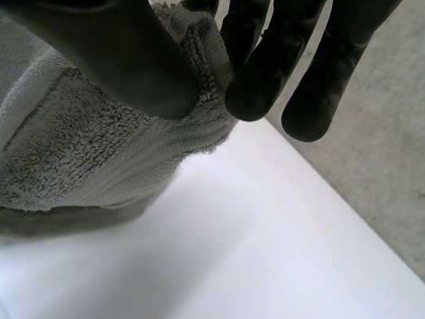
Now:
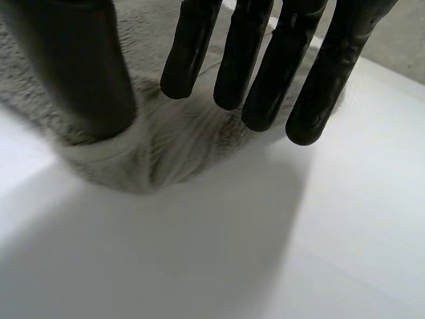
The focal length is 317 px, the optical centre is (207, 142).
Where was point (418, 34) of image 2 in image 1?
[389, 193]
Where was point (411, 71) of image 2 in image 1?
[375, 223]
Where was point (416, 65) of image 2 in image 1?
[381, 219]
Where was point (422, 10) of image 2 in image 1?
[398, 175]
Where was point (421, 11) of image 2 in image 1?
[397, 176]
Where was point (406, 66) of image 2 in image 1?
[372, 216]
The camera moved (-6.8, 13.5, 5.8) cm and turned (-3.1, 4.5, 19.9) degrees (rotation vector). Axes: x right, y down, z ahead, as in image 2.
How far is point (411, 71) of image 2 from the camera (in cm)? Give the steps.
In image 1: (375, 223)
Lens distortion: small
Without the rotation = (375, 223) rotated by (3.1, -4.5, -19.9) degrees = (357, 148)
Disparity in y = 148 - 71 = 77 px
Pixels from centre = 148 - 142 = 6 px
Depth = (focal length · move down - pixels from centre · move ahead) / disparity = (317 · 13.5 - 6 · 5.8) / 77 = (4279.5 - 34.8) / 77 = 4244.7 / 77 = 55.1 cm
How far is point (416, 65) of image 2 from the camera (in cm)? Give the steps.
In image 1: (381, 219)
Lens distortion: small
Without the rotation = (381, 219) rotated by (3.1, -4.5, -19.9) degrees = (361, 142)
Disparity in y = 142 - 65 = 77 px
Pixels from centre = 142 - 142 = 0 px
Depth = (focal length · move down - pixels from centre · move ahead) / disparity = (317 · 13.5 - 0 · 5.8) / 77 = (4279.5 - 0) / 77 = 4279.5 / 77 = 55.6 cm
